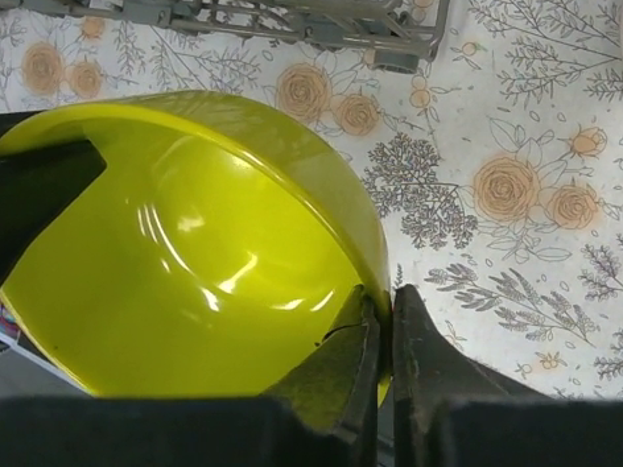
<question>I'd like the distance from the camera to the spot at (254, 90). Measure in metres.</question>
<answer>0.396</answer>
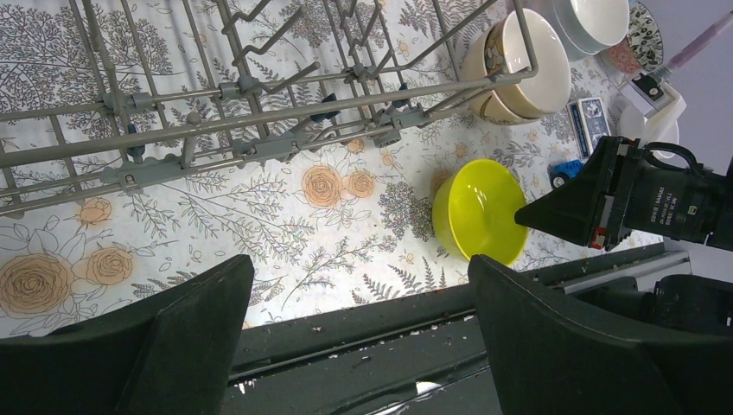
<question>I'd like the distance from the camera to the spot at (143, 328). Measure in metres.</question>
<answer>0.076</answer>
